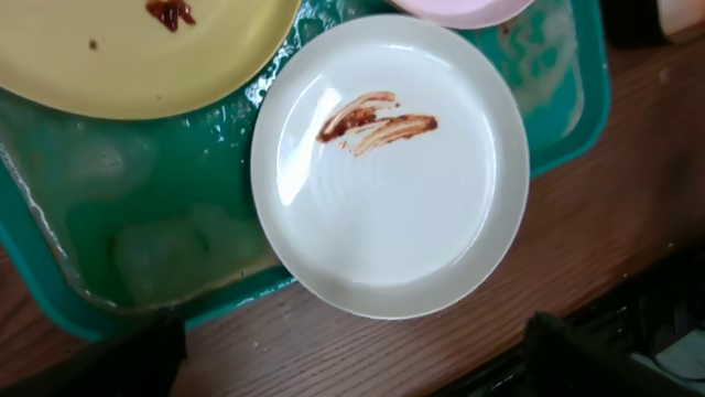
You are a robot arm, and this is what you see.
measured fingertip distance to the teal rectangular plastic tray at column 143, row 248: 16.0 cm
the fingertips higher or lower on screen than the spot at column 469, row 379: higher
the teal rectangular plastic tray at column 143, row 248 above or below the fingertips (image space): above
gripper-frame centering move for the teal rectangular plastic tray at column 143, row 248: left by 11.9 cm; down by 4.2 cm
